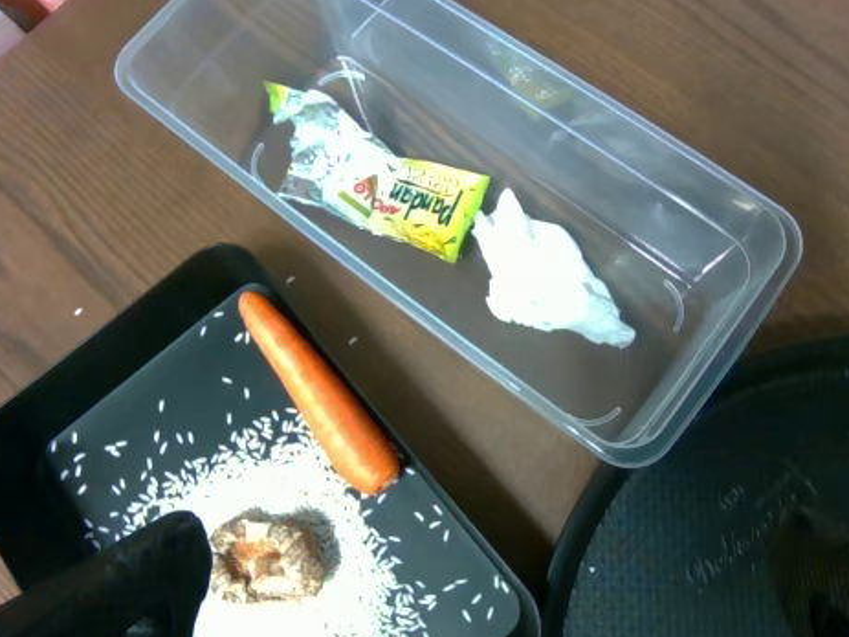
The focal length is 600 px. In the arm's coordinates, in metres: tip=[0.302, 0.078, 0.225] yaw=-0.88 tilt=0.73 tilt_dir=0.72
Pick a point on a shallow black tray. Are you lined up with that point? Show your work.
Shallow black tray: at (32, 511)
Spot straight below the gripper: (498, 507)
Error right in the picture ≈ -0.257 m
Error up in the picture ≈ -0.007 m
Picture right, in the arm's axes = (cos(yaw), sin(yaw)) = (cos(-0.88), sin(-0.88)) = (0.637, -0.771)
Picture up, in the arm's axes = (-sin(yaw), cos(yaw)) = (0.771, 0.637)
Move = error right * picture right + error up * picture up = -0.257 * (0.637, -0.771) + (-0.007) * (0.771, 0.637) = (-0.169, 0.194) m
Goal = tip + move = (0.302, 0.078) + (-0.169, 0.194) = (0.133, 0.272) m
Length of the move = sqrt((-0.169)^2 + 0.194^2) = 0.257 m
Lined up (within 0.02 m)? 0.257 >= 0.02, so no
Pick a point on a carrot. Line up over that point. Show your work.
Carrot: at (345, 430)
Spot straight below the gripper: (498, 507)
Error right in the picture ≈ -0.080 m
Error up in the picture ≈ 0.038 m
Picture right, in the arm's axes = (cos(yaw), sin(yaw)) = (cos(-0.88), sin(-0.88)) = (0.637, -0.771)
Picture up, in the arm's axes = (-sin(yaw), cos(yaw)) = (0.771, 0.637)
Move = error right * picture right + error up * picture up = -0.080 * (0.637, -0.771) + 0.038 * (0.771, 0.637) = (-0.022, 0.086) m
Goal = tip + move = (0.302, 0.078) + (-0.022, 0.086) = (0.280, 0.164) m
Length of the move = sqrt((-0.022)^2 + 0.086^2) = 0.089 m
Lined up before moving (within 0.02 m)? 0.089 >= 0.02, so no
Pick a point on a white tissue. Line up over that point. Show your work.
White tissue: at (549, 294)
Spot straight below the gripper: (498, 507)
Error right in the picture ≈ 0.026 m
Error up in the picture ≈ 0.108 m
Picture right, in the arm's axes = (cos(yaw), sin(yaw)) = (cos(-0.88), sin(-0.88)) = (0.637, -0.771)
Picture up, in the arm's axes = (-sin(yaw), cos(yaw)) = (0.771, 0.637)
Move = error right * picture right + error up * picture up = 0.026 * (0.637, -0.771) + 0.108 * (0.771, 0.637) = (0.100, 0.049) m
Goal = tip + move = (0.302, 0.078) + (0.100, 0.049) = (0.402, 0.127) m
Length of the move = sqrt(0.100^2 + 0.049^2) = 0.111 m
Lined up before moving (within 0.02 m)? 0.111 >= 0.02, so no
